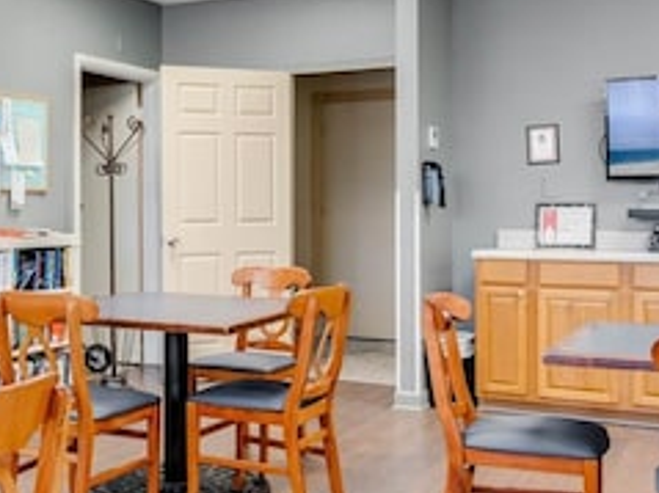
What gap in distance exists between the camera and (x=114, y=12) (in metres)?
6.67

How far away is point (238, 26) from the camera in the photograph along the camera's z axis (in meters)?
7.05

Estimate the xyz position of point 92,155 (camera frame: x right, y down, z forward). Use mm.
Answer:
(-1765, -676, 7195)

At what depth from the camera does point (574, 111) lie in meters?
6.29

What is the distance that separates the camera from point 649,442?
532 centimetres

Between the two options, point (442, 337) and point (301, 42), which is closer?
point (442, 337)

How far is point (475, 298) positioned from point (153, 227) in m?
2.29

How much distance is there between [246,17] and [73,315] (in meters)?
4.33

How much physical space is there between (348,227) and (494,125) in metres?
2.93

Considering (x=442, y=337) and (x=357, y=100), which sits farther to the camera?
(x=357, y=100)

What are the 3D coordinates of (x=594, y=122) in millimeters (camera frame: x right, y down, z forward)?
(1560, -753, 6252)

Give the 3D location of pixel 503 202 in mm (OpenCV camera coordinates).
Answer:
(1064, -283, 6474)

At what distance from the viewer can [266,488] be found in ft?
13.4

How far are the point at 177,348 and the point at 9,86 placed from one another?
256 cm

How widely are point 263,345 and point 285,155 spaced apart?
2456mm

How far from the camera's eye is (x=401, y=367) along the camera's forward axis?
6.04 meters

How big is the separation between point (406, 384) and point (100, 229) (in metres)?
2.64

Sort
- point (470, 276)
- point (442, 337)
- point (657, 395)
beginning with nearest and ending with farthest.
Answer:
point (442, 337) < point (657, 395) < point (470, 276)

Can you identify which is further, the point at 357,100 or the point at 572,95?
the point at 357,100

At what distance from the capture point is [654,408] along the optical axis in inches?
220

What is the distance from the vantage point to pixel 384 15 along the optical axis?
21.8ft

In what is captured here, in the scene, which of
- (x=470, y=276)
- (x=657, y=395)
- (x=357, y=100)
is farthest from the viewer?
(x=357, y=100)

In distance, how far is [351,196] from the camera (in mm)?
9214
